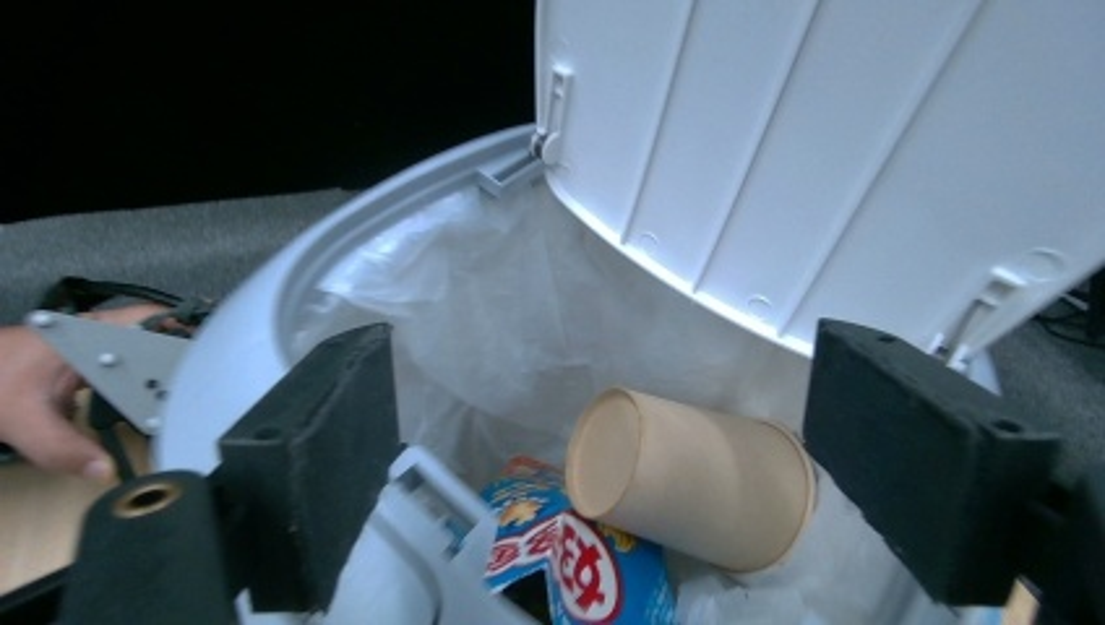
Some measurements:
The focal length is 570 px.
If the robot picked up the bin at column 796, row 162 and carried it over to the brown paper cup at column 689, row 475, would it move up or down in the image?
Answer: down
Quick one: the brown paper cup at column 689, row 475 narrower than 0.1m?
Answer: yes
Picture the camera frozen in place: which way must the bin at column 796, row 162 move to reach the horizontal centre of the image?
Answer: left
